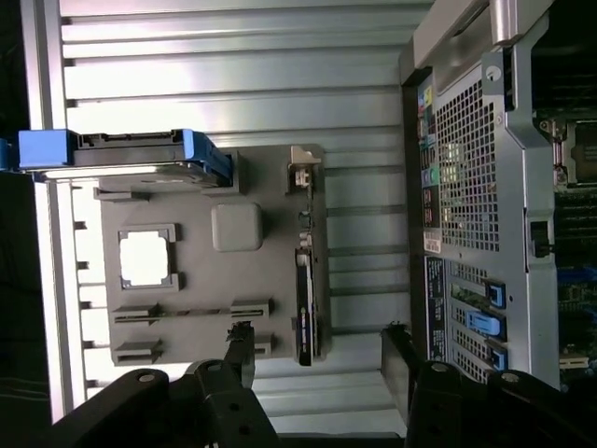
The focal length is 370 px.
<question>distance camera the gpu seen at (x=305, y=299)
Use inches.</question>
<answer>11.2</answer>
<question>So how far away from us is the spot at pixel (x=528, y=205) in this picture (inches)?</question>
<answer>7.8</answer>
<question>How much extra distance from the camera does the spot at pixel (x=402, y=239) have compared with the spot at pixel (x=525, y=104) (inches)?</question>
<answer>6.0</answer>
